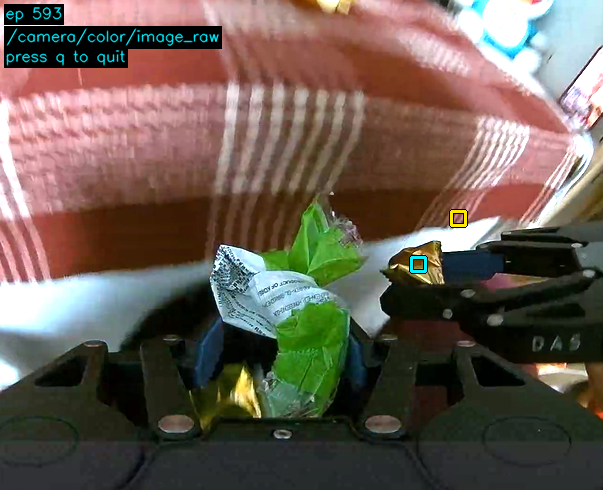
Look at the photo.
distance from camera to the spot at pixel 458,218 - 14.4 inches
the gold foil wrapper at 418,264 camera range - 7.4 inches
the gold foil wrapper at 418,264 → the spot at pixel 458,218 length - 8.4 inches
